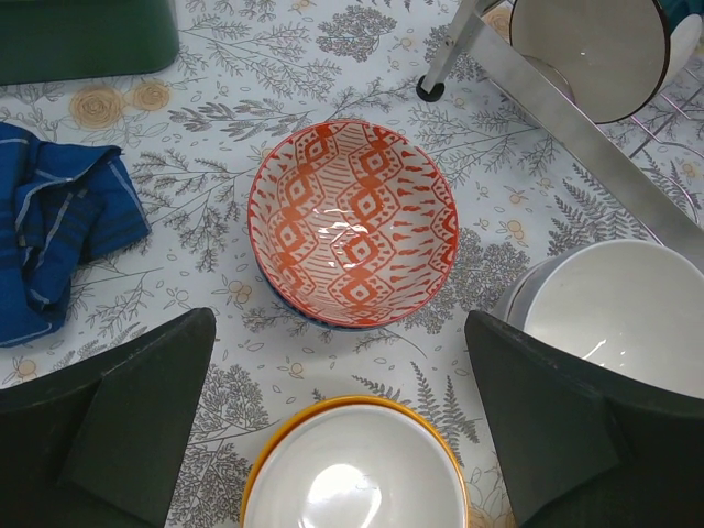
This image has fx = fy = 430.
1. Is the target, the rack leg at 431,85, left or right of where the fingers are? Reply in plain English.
That's right.
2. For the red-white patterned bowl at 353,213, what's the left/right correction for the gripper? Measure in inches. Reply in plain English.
Probably 0.3 inches right.
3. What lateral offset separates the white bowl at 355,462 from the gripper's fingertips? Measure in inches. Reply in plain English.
It comes to 0.4 inches right.
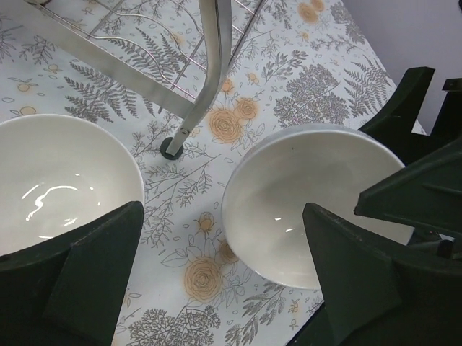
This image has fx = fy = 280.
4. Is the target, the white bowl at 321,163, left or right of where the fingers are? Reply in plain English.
That's right.
